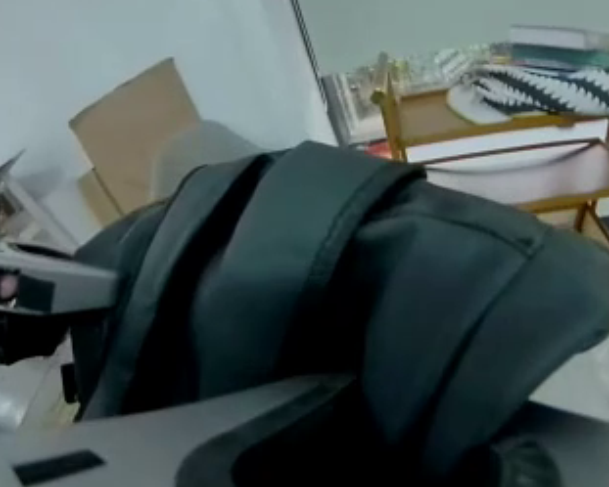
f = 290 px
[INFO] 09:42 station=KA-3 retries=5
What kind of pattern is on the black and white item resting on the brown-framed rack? It has jagged, zigzag-like black and white stripes.
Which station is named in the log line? The station named in the log line is KA-3.
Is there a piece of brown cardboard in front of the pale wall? Yes, a piece of brown cardboard is in front of the pale wall.
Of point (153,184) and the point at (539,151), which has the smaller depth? the point at (539,151)
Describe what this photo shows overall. A large, dark, folded piece of fabric or soft material fills the middle of the view, with grey and black gripper parts along the left and bottom edges. Behind it are a brown cardboard piece against a pale wall and a brown-framed rack holding various items.
